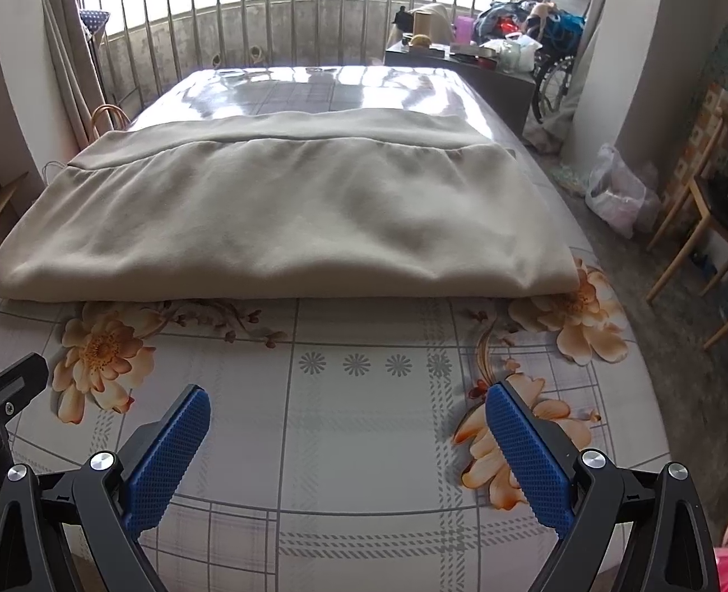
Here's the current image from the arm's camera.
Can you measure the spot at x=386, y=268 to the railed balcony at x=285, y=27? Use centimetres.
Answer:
217 cm
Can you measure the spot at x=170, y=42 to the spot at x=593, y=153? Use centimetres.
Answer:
238 cm
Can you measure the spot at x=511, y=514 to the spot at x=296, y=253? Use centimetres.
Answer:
20 cm
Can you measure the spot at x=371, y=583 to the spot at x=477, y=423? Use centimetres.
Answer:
11 cm
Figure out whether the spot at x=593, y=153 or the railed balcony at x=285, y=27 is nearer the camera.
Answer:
The spot at x=593, y=153
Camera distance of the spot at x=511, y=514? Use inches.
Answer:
6 in
